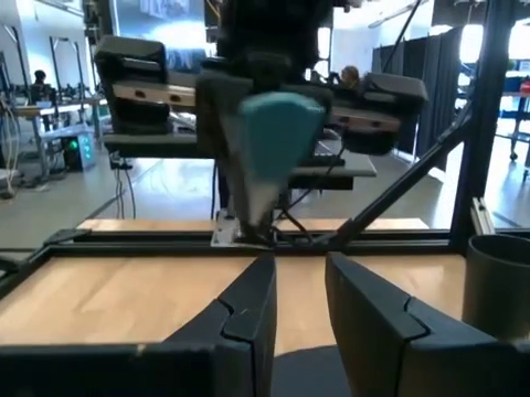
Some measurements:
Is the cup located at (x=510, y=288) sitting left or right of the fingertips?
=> Right.
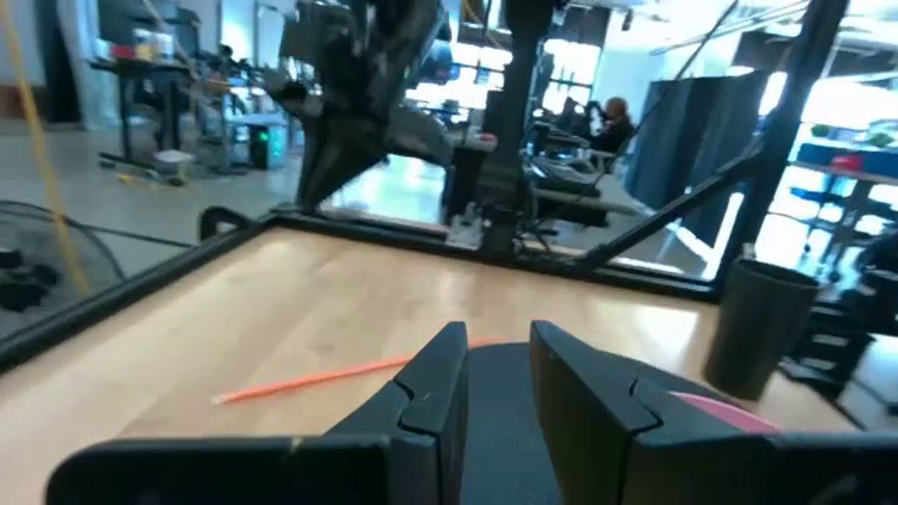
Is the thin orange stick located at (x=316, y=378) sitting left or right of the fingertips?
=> Left.
